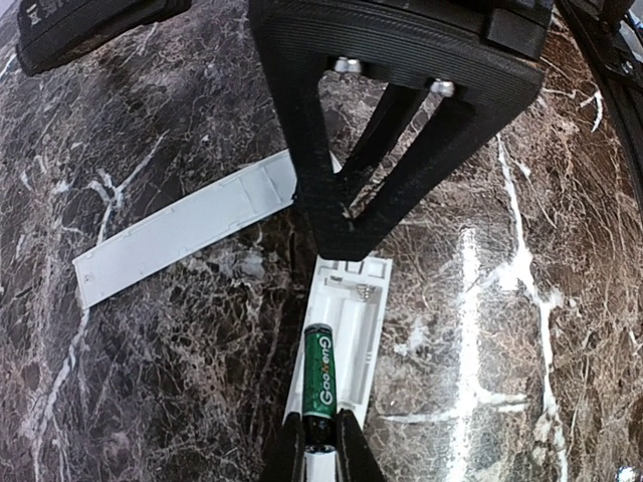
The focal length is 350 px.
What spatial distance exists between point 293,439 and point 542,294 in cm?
14.1

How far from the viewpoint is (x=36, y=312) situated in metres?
0.149

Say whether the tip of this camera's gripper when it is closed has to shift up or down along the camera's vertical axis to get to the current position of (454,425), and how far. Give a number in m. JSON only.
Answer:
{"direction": "down", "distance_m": 0.027}

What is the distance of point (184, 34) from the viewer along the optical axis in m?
0.210

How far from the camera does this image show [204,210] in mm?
161

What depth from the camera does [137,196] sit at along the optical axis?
0.168 m

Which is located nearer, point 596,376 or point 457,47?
point 457,47

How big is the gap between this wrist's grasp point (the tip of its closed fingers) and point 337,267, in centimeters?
5.9

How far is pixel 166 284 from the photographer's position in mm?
153

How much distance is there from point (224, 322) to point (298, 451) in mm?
86

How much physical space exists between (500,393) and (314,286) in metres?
0.101

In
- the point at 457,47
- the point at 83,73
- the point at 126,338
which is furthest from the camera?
the point at 83,73

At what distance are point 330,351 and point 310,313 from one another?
0.028 m

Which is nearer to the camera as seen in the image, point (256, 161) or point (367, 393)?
point (367, 393)

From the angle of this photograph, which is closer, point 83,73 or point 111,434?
point 111,434

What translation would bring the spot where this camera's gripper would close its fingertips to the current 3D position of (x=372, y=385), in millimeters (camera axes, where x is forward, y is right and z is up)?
(45, 23, -7)

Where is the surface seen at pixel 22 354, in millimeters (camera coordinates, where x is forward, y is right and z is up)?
(141, -166, -64)

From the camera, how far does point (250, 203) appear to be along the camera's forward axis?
0.162 m

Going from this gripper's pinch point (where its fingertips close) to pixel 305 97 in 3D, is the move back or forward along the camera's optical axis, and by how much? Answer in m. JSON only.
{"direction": "back", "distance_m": 0.024}

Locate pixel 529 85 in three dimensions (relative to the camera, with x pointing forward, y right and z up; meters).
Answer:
(0.062, 0.049, 0.035)

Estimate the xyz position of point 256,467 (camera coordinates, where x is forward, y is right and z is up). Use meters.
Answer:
(0.127, -0.024, -0.098)

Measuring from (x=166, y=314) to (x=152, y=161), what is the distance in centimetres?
8.6

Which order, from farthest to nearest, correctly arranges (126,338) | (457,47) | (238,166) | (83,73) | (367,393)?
1. (83,73)
2. (238,166)
3. (126,338)
4. (367,393)
5. (457,47)

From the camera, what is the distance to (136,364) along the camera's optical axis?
0.141 m

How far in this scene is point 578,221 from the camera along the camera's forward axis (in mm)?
158

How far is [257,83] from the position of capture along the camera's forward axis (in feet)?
0.623

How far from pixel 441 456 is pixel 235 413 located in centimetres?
9.3
